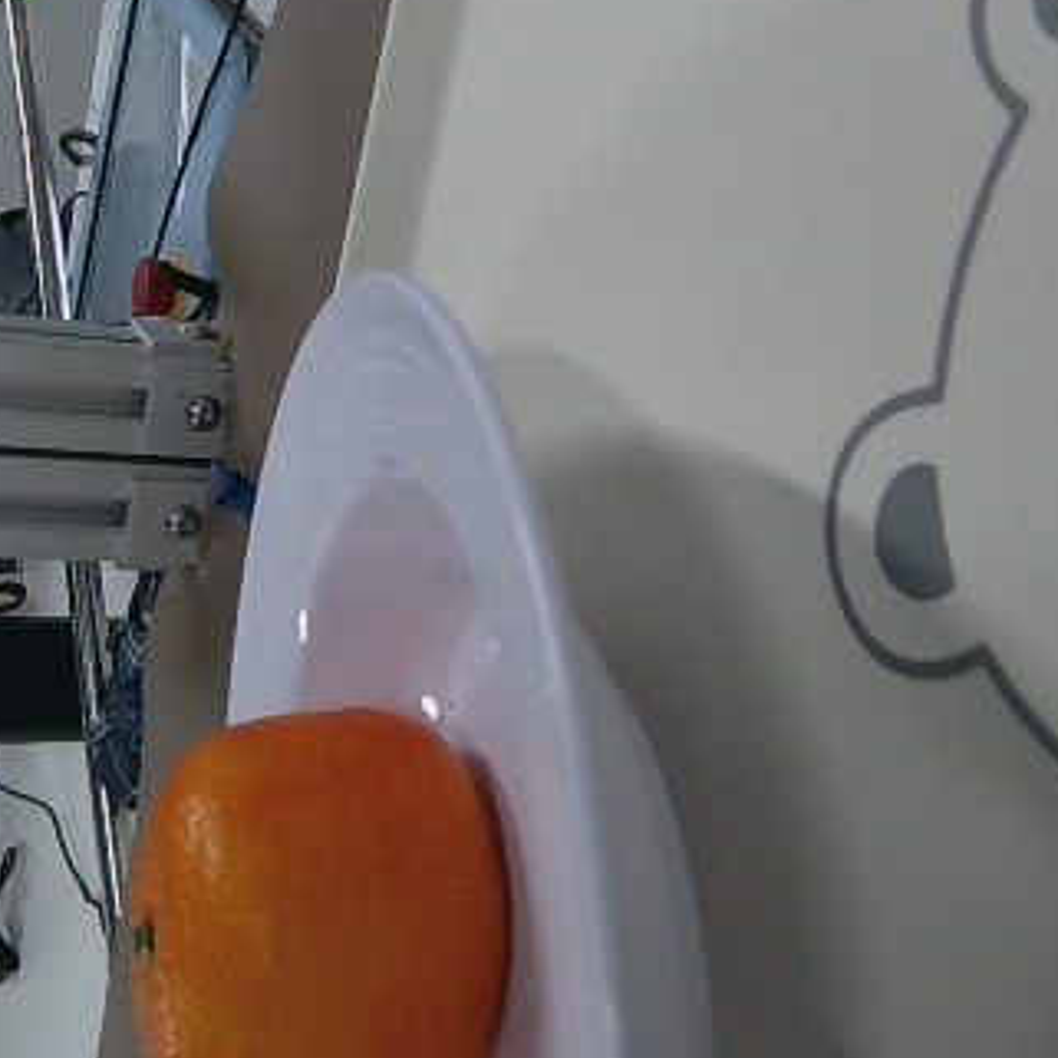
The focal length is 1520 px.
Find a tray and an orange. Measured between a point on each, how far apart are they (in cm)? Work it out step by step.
Tray: pixel (934, 126), depth ≈ 19.2 cm
Orange: pixel (321, 868), depth ≈ 19.6 cm
Gap in the image plane ≈ 12.3 cm
Depth gap = 19.6 - 19.2 = 0.4 cm
Total distance = √(gap in the image plane² + depth gap²) = √(12.3² + 0.4²) = 12.3 cm
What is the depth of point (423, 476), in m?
0.24
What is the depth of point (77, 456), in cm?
41.9
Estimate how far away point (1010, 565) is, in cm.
17.5
